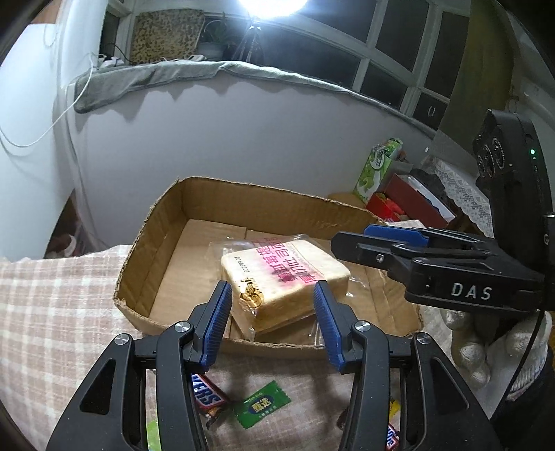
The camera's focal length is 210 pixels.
[request] Which is the more distant of the point at 379,108 and the point at 221,91?
[reply] Comparing the point at 221,91 and the point at 379,108, the more distant object is the point at 379,108.
[request] Can you tell if the point at 322,69 is more than 80 cm away from the camera? (Y/N)
[reply] Y
[request] Now determine: the point at 332,338 or the point at 189,106, which is farther from the camera?
[reply] Between the point at 332,338 and the point at 189,106, the greater distance from the camera belongs to the point at 189,106.
[request] From this vantage point, how far off is the point at 185,163? No need to be exact.
[reply] The depth of the point at 185,163 is 57 cm.
